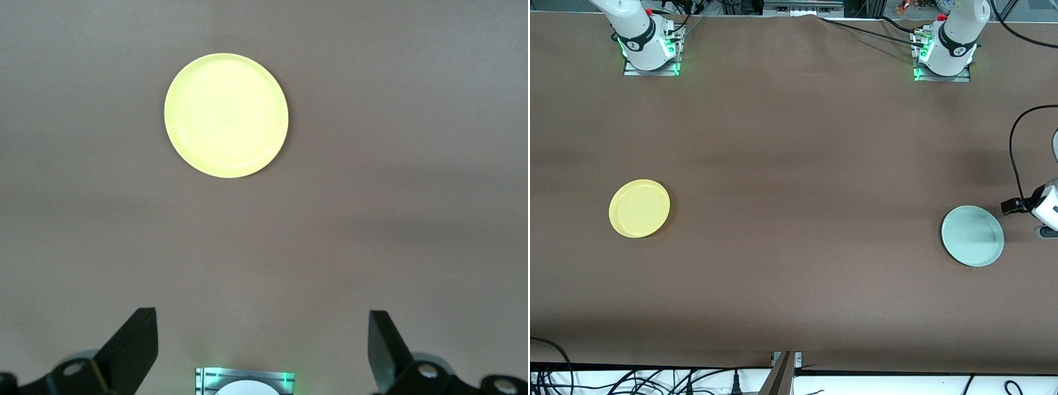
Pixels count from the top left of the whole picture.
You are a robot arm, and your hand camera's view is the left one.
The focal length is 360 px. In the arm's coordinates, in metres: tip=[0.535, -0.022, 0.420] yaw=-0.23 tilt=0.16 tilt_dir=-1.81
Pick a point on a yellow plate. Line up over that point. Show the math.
Yellow plate: at (226, 115)
Spot straight below the gripper: (281, 153)
Gap right in the picture ~ -0.083 m
Gap up in the picture ~ 0.061 m
Picture right, in the arm's axes = (cos(yaw), sin(yaw)) = (cos(-0.23), sin(-0.23)) = (0.974, -0.228)
Picture up, in the arm's axes = (-sin(yaw), cos(yaw)) = (0.228, 0.974)
Move = gap right * picture right + gap up * picture up = -0.083 * (0.974, -0.228) + 0.061 * (0.228, 0.974) = (-0.067, 0.078) m
Goal = tip + move = (0.535, -0.022) + (-0.067, 0.078) = (0.468, 0.056) m
Length of the move = sqrt((-0.067)**2 + 0.078**2) = 0.103 m
Lined up before moving (within 0.02 m)? 0.103 >= 0.02, so no
